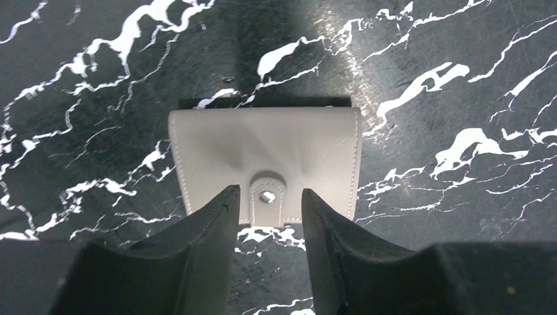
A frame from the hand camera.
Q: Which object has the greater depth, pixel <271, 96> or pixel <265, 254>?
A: Pixel <265, 254>
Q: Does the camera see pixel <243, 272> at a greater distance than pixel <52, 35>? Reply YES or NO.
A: YES
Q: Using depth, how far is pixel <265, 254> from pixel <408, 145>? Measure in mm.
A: Roughly 132 mm
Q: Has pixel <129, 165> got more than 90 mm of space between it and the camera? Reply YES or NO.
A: YES
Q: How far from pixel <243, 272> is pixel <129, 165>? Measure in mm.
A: Roughly 123 mm
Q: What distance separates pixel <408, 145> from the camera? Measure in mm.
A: Roughly 177 mm
